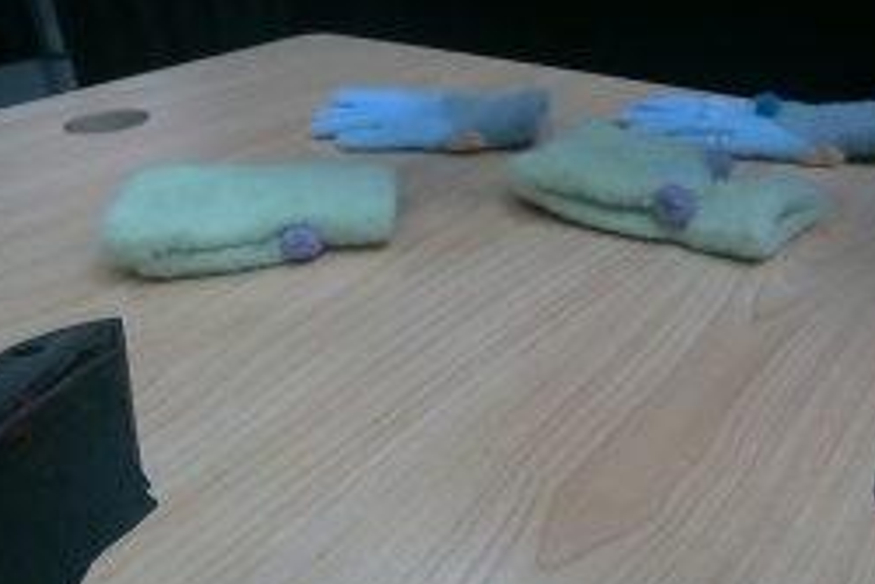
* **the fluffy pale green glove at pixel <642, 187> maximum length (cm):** 11.5
